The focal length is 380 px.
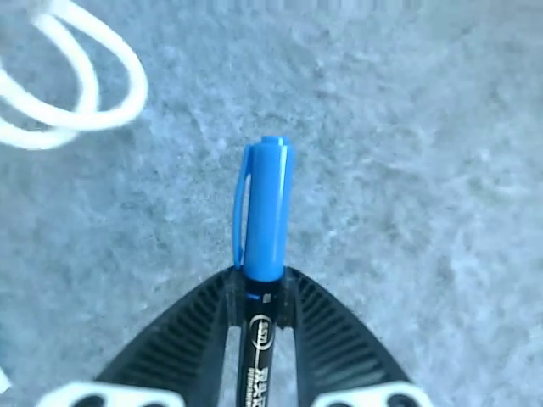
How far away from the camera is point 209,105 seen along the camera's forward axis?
0.529 ft

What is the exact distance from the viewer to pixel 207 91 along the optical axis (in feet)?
0.528

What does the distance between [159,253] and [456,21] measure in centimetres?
16.1

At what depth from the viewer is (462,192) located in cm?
16.7

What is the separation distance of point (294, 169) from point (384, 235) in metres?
0.048

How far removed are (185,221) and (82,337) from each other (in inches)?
2.54

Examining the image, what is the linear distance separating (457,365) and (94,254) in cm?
16.4

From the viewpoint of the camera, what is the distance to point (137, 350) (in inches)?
3.42

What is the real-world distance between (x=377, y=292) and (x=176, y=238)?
0.295 ft

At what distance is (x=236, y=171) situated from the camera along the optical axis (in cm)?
16.2

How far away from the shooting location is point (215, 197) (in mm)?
162

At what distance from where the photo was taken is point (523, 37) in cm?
16.7

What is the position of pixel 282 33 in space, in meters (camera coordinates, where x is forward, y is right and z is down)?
(0.161, 0.000, -0.072)

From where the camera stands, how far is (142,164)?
0.528 feet

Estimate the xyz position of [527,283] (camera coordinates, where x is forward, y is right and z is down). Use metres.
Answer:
(0.170, 0.109, 0.035)

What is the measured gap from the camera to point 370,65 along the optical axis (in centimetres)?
16.3

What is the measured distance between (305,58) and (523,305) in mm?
145

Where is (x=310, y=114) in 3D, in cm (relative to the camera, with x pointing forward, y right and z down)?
(16.3, 1.2, -3.8)
